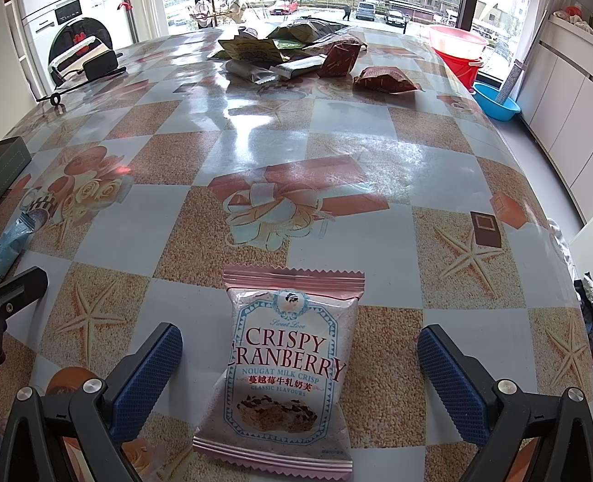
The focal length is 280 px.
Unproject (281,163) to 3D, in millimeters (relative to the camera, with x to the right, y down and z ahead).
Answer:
(-10, -49, 174)

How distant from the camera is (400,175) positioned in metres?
0.167

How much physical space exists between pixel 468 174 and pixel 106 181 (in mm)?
262

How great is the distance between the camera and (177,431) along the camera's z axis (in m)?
0.086

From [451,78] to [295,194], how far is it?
31.7 centimetres

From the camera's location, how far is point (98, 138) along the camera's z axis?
21.2 cm

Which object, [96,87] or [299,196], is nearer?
[299,196]

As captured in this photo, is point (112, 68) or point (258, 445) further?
point (112, 68)

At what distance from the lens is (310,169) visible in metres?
0.170

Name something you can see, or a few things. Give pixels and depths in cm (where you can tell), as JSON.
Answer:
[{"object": "pink-and-white Crispy Cranberry nougat packet", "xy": [287, 376], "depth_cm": 8.4}, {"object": "blue packet", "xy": [5, 253]}]

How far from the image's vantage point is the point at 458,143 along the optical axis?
19.3 cm

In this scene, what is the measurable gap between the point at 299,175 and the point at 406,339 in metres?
0.110

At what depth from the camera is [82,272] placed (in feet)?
0.419

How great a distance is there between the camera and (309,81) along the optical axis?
25.4cm

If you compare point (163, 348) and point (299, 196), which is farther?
point (299, 196)

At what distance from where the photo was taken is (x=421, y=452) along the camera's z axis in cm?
7.9

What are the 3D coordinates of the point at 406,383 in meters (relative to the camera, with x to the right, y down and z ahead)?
(0.045, 0.057, 0.098)

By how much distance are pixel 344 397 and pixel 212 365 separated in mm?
54
